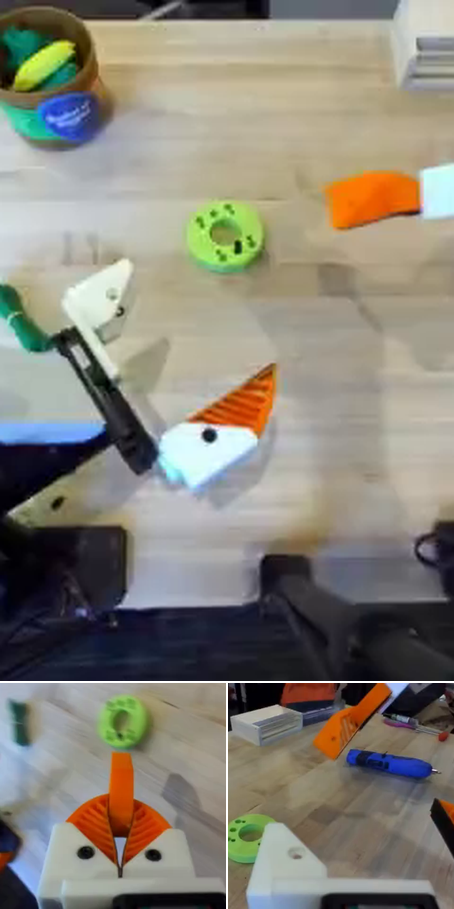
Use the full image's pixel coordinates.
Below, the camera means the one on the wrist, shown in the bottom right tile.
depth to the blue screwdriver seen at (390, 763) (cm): 54.2
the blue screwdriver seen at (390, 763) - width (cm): 4.3
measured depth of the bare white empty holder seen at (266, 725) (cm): 62.6
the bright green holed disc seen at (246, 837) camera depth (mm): 362
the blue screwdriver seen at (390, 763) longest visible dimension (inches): 8.8
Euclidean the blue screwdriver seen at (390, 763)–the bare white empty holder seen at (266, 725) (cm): 34.7
